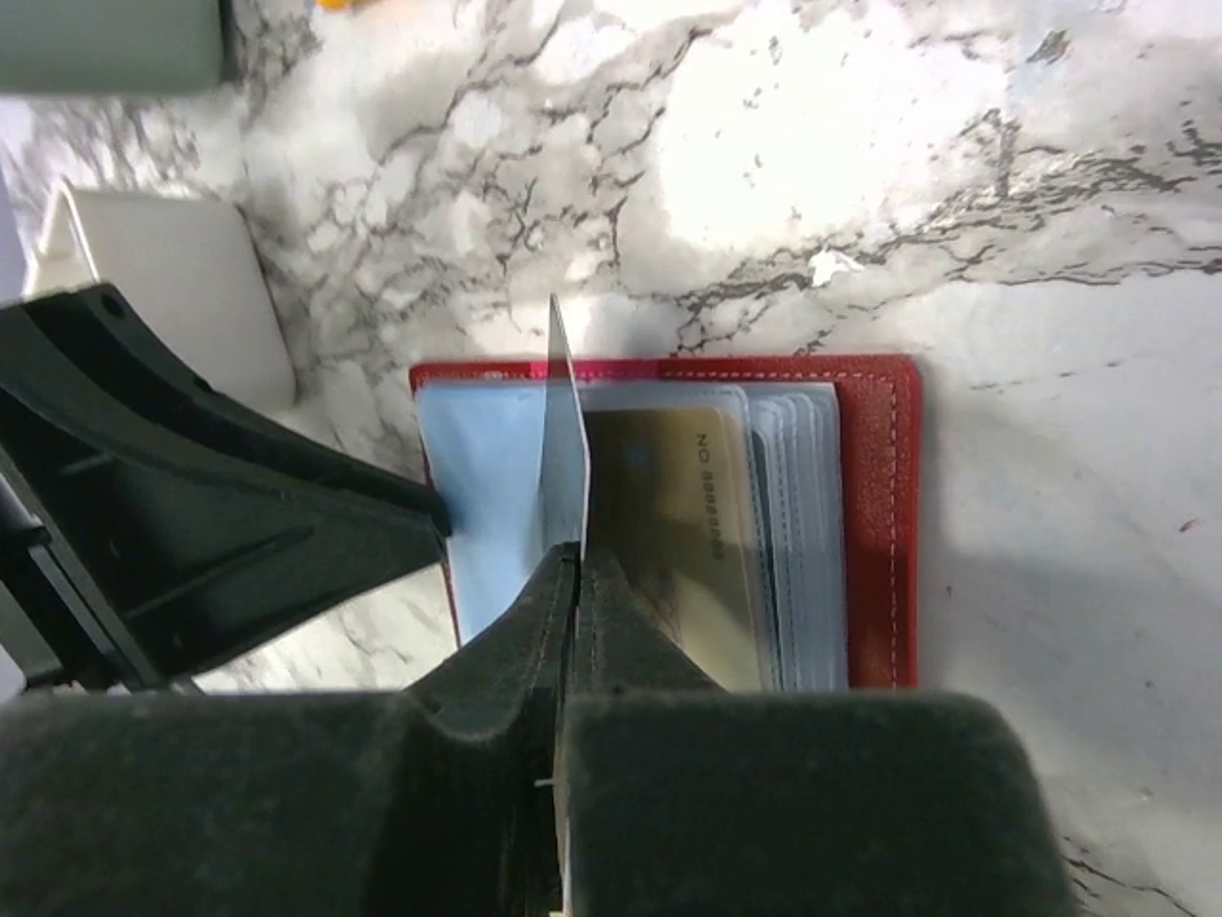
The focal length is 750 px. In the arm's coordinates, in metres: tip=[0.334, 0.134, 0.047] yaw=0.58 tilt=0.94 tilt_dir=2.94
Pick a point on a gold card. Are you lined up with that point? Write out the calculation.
Gold card: at (669, 469)
Where the gripper would land if lowered vertically: (638, 541)
Offset right in the image ≈ 0.009 m
Offset up in the image ≈ 0.018 m
Image right, in the arm's axes = (cos(yaw), sin(yaw)) = (cos(0.58), sin(0.58)) = (0.836, 0.548)
Image up, in the arm's axes = (-sin(yaw), cos(yaw)) = (-0.548, 0.836)
Move = offset right × image right + offset up × image up = 0.009 × (0.836, 0.548) + 0.018 × (-0.548, 0.836) = (-0.002, 0.020) m
New position = tip + move = (0.334, 0.134) + (-0.002, 0.020) = (0.332, 0.154) m
Distance to move = √((-0.002)² + 0.020²) = 0.02010 m
Lined up (within 0.02 m)? 0.02010 ≥ 0.02, so no
